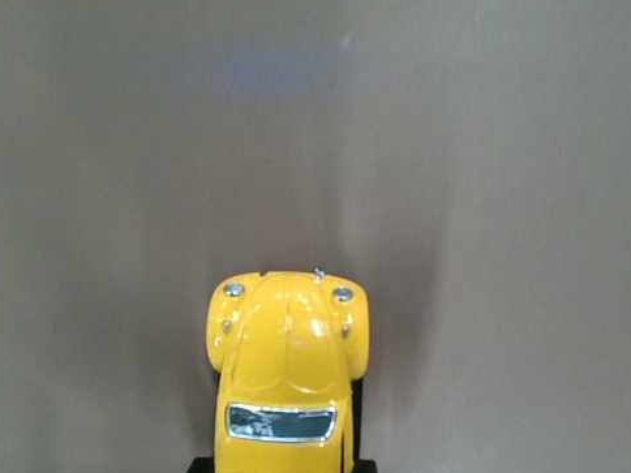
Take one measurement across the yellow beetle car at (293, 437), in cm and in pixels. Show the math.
Physical span ≈ 3.7 cm
Endpoints: (216, 440), (352, 436)
Span in pixels = √((352 − 216)² + (440 − 436)²) = 136 px
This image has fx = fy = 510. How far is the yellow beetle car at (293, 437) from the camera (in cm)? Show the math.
Depth = focal length × physical span ÷ span in pixels = 510 × 3.7 ÷ 136 = 13.9 cm
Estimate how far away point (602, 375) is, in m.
0.156
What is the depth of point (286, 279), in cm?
13.9
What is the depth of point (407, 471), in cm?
16.4
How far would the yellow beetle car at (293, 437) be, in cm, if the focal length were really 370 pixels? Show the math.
Depth = focal length × physical span ÷ span in pixels = 370 × 3.7 ÷ 136 = 10.1 cm
